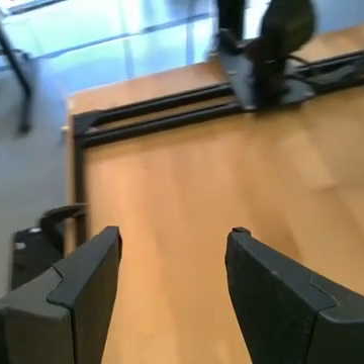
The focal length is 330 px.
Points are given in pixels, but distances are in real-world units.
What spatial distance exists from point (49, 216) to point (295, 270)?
1.518 ft

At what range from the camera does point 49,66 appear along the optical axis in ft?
7.29

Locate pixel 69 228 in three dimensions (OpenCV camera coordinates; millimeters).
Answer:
(-177, 72, 495)

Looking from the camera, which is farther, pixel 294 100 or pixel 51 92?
pixel 51 92

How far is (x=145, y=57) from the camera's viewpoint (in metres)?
2.16

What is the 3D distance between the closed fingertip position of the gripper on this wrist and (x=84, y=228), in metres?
0.41

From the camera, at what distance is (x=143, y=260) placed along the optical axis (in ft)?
1.53

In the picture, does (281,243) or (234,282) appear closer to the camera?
(234,282)

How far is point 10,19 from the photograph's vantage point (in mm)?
2479

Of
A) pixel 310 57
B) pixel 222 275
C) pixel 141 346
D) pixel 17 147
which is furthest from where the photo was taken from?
pixel 17 147

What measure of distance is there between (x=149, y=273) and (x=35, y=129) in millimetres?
1659

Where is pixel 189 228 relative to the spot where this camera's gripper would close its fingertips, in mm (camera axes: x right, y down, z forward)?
(13, 49, 385)

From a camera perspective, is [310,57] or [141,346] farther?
[310,57]

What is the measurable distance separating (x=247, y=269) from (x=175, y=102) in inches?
22.90

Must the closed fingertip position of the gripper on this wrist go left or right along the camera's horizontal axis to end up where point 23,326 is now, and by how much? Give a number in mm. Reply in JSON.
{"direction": "left", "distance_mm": 16}

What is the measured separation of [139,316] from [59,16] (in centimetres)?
289.3

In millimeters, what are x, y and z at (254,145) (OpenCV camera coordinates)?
(122, -62, 582)

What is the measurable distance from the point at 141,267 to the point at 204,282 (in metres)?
0.09

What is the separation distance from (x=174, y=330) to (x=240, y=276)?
0.36m

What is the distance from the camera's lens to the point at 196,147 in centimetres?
59.1

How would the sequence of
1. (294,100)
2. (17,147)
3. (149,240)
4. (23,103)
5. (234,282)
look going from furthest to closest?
(23,103) → (17,147) → (294,100) → (149,240) → (234,282)

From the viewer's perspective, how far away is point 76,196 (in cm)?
52.5

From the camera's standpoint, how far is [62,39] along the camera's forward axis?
7.935 feet

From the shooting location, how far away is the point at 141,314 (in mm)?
422

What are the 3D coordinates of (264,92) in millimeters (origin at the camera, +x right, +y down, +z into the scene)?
(147, -162, 616)

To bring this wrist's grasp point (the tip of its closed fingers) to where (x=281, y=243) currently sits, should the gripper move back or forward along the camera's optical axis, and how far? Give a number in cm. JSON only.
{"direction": "forward", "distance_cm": 36.2}

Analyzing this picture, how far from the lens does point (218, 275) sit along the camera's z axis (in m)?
0.45
